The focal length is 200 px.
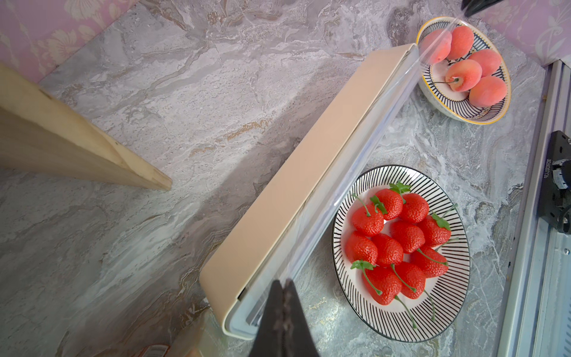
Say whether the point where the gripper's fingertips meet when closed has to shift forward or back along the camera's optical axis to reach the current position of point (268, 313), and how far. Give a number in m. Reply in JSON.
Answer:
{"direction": "back", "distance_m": 0.023}

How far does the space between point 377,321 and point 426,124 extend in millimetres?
314

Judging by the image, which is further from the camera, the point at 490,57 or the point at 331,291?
the point at 490,57

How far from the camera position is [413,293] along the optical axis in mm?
248

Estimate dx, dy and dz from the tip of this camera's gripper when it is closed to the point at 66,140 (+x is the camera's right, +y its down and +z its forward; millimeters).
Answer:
(-108, -67, 4)

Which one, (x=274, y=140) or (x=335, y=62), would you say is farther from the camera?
(x=335, y=62)

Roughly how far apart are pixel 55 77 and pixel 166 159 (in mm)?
165

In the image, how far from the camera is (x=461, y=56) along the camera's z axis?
37.4cm

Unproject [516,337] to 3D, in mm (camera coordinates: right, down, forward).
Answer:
(361, 236, 310)

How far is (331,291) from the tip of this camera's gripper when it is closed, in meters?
0.205

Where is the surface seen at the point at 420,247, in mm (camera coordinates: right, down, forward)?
(189, 93, 274)

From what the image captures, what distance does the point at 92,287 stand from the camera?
0.214 m

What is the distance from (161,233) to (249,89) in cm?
21.8

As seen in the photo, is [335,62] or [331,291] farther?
[335,62]

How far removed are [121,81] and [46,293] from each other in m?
0.240

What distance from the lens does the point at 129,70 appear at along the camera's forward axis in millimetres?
270

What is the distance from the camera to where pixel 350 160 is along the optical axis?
0.207m

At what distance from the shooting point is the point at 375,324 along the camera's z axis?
0.766 ft

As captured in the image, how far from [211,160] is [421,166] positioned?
336 millimetres

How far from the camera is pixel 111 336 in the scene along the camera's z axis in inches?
8.19

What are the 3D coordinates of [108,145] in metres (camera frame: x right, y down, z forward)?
(-0.113, -0.018, 0.129)

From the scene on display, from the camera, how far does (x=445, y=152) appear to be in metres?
0.357

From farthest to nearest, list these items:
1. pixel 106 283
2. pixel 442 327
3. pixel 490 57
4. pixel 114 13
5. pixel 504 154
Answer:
1. pixel 504 154
2. pixel 490 57
3. pixel 114 13
4. pixel 442 327
5. pixel 106 283

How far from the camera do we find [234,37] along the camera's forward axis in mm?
315

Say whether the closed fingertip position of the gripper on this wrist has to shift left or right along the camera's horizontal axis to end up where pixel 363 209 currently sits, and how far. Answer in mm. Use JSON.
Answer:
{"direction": "right", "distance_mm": 107}

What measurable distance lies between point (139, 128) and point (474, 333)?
54.6 centimetres

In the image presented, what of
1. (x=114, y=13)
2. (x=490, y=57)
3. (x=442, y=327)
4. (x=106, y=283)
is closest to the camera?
(x=106, y=283)
